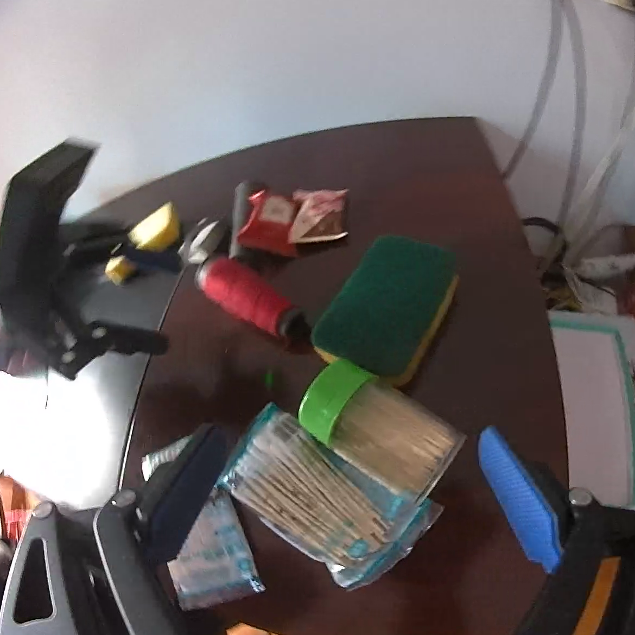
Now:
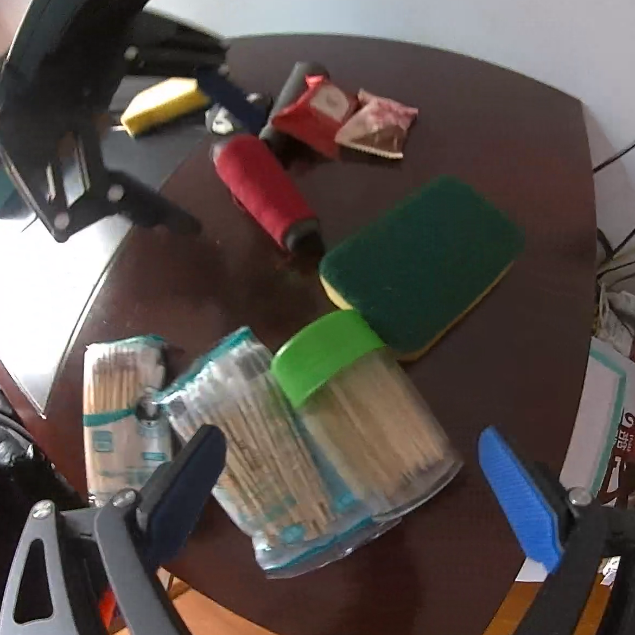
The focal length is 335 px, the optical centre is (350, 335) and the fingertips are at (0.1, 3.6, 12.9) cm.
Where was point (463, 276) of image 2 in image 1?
[419, 306]
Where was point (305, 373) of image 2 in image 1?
[322, 418]
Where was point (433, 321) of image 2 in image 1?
[408, 347]
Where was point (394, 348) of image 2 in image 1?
[385, 377]
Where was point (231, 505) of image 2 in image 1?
[301, 542]
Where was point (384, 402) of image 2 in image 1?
[393, 419]
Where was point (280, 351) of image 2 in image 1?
[300, 410]
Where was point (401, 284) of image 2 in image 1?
[374, 330]
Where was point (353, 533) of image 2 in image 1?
[408, 533]
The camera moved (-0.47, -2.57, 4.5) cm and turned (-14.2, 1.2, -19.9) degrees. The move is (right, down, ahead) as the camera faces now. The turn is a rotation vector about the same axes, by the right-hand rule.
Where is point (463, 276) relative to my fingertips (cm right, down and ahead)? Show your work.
In image 1: (419, 306)
Lens distortion: too large to triangulate
Depth by eye ≈ 16.6 cm
Right of the camera ≈ 5.9 cm
Down from the camera ≈ -3.1 cm
Offset = (right, down, depth) − fingertips = (5.9, -3.1, 16.6) − (0.1, 3.6, 12.9) = (5.8, -6.7, 3.7) cm
Would the fingertips close on that exact spot? no
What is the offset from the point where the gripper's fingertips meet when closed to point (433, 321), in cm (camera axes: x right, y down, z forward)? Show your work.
In image 1: (408, 347)
Lens distortion: small
Corrected for the turn = (408, 347) rotated by (14.2, -1.2, 19.9) degrees = (409, 283)
Parallax in y = 283 − 321 = -38 px
Pixels from centre = 283 − 335 = -52 px
Depth = (focal length × move down − pixels from centre × move ahead) ÷ parallax = (335 × (-2.57) − (-52) × 4.5) ÷ (-38) = (-860.95 − (-234)) ÷ (-38) = -626.95 ÷ (-38) = 16.5 cm
Right of the camera ≈ 4.2 cm
Down from the camera ≈ -0.8 cm
Offset = (right, down, depth) − fingertips = (4.2, -0.8, 16.5) − (0.1, 3.6, 12.9) = (4.1, -4.4, 3.6) cm
Would the fingertips close on that exact spot? no
